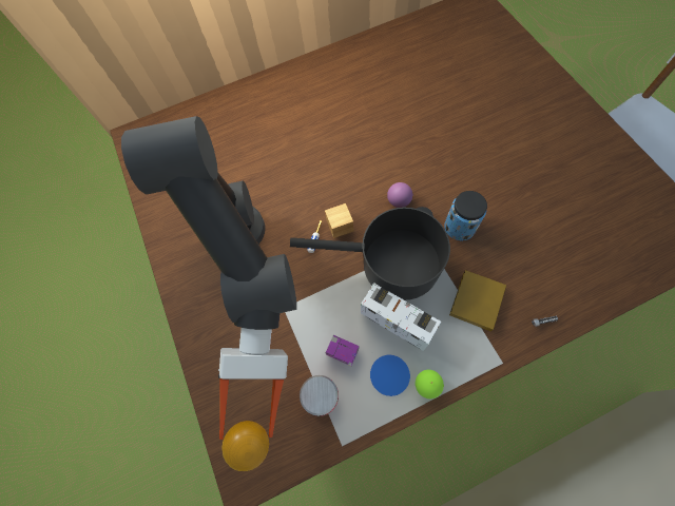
(1) Less than 0.5 metres from the camera: is that where the pot at pixel (397, 251) is? Yes or no?
Solution: no
(2) How far into the scene is the spot at (572, 475), counting from the camera? Use m. Round it.
Solution: Around 1.11 metres.
(3) The can at pixel (319, 395) vs the ball at pixel (400, 195): is the first one farther from the camera? Yes or no?
Solution: no
(4) What's the distance to the box at pixel (342, 350) from the camera position? Use m. Round it.
Solution: Close to 0.93 metres.
(5) What distance separates the spot at (64, 218) from the camera? Use m. Round it.
Solution: Depth: 2.04 metres.
(6) If you measured from the camera, would the spot at (307, 392) or the spot at (478, 187) be closer?
Solution: Going with the spot at (307, 392).
(7) Give me the depth of the spot at (302, 181). Use m. Round it.
Solution: About 1.16 metres from the camera.
